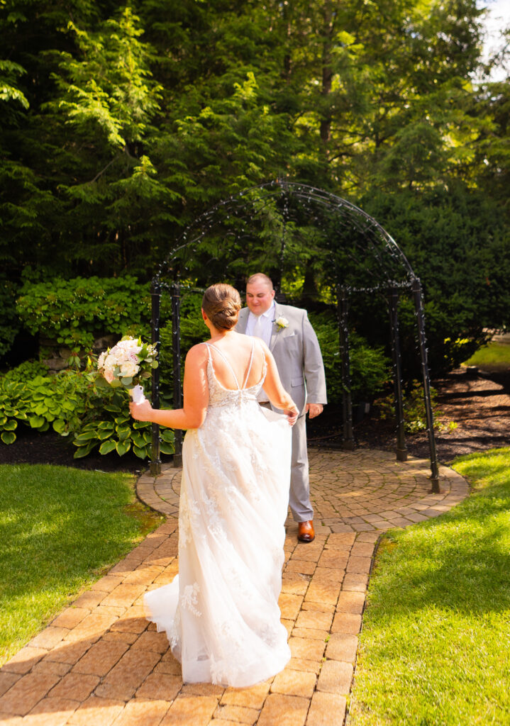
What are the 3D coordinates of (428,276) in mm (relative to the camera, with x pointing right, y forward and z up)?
(2828, 8562, 1414)

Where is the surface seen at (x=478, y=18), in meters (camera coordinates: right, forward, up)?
(5.30, 12.48, 8.17)

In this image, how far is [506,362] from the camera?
45.1 ft

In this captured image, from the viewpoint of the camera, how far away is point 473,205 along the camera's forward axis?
388 inches

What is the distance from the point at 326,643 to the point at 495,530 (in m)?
2.11

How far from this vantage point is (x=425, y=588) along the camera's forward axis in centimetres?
360

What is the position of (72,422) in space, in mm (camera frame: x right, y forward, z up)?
(-2362, 6816, -767)

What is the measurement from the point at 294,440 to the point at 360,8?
1312 centimetres

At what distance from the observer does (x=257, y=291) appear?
4242 mm

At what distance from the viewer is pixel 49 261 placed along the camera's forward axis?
10398 mm

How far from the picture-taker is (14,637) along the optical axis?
3166 millimetres

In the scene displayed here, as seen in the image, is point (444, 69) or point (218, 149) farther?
point (444, 69)

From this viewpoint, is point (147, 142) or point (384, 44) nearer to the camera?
point (147, 142)

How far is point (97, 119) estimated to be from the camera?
27.6ft

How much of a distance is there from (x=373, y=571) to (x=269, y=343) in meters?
1.98

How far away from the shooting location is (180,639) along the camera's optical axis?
9.72 feet

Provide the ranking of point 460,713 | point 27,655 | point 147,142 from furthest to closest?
point 147,142, point 27,655, point 460,713

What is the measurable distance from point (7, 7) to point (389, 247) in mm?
8169

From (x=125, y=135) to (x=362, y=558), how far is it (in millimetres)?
8089

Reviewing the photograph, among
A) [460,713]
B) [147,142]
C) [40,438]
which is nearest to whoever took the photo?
[460,713]

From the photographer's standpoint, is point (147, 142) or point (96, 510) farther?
point (147, 142)

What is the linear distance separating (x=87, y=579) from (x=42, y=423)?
3.93 meters

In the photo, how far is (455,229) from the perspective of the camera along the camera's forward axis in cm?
882
